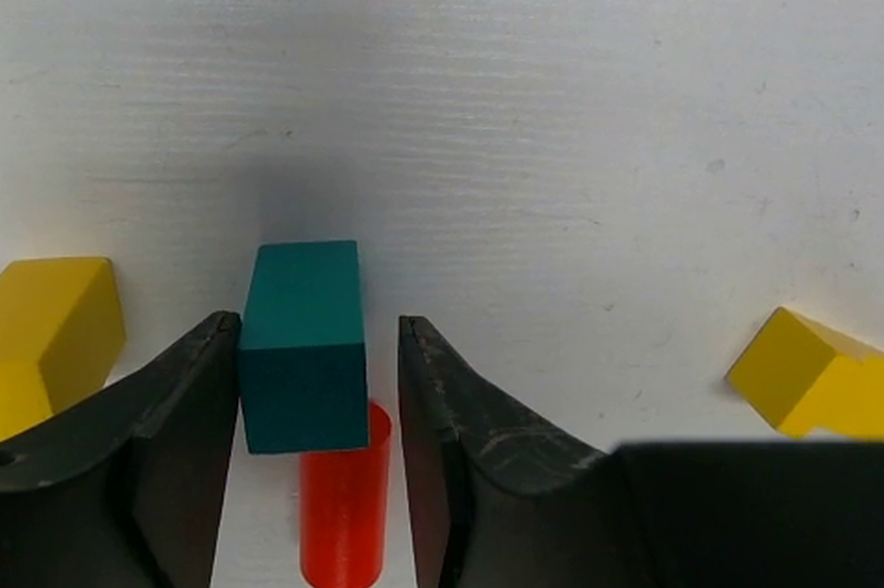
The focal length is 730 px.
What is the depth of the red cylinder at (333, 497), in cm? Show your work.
Real span: about 2.3 cm
Edge pixels: (298, 495), (385, 500)
Span in pixels = sqrt((385 - 298)^2 + (500 - 495)^2) = 87 px
Distance = focal length * real span / span in pixels = 730 * 2.3 / 87 = 19.3 cm
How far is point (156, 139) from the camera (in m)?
0.170
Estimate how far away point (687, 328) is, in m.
0.194
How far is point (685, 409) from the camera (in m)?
0.205
